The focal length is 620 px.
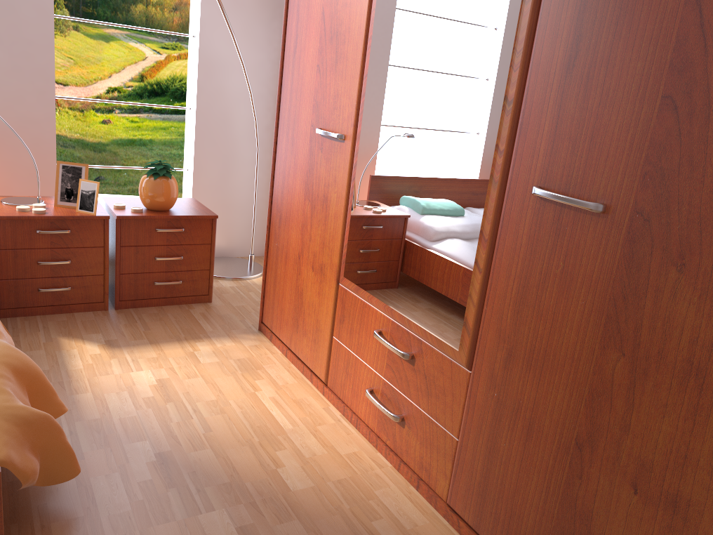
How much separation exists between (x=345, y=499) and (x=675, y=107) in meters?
1.24

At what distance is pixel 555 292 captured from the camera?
51.2 inches

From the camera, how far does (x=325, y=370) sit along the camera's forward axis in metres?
2.20

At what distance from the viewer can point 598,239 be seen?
47.4 inches

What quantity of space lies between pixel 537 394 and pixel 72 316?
2025 millimetres

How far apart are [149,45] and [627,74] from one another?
14.8 feet

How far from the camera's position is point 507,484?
1.45 meters

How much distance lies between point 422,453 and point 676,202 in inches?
39.2

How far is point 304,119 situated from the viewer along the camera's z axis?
225 cm

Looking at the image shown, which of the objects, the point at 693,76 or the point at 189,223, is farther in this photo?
the point at 189,223

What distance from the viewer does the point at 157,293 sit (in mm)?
2818

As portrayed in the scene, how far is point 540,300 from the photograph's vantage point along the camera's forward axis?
134 cm

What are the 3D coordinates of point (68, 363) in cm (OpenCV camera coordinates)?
(-103, 34, 223)

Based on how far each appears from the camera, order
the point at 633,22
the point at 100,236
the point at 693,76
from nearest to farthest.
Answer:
the point at 693,76 → the point at 633,22 → the point at 100,236

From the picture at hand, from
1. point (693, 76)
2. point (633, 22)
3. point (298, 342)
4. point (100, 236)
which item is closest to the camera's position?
point (693, 76)

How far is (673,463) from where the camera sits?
1092 millimetres

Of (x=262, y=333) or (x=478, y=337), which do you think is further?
(x=262, y=333)

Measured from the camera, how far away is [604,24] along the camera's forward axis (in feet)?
3.84

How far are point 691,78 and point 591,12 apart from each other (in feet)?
0.86

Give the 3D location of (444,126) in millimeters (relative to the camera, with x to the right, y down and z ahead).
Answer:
(223, -356, 1575)

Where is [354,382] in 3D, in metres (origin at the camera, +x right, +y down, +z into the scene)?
(-0.01, 0.38, 2.05)

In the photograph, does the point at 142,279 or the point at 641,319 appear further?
the point at 142,279

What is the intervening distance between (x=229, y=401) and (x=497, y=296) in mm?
1073
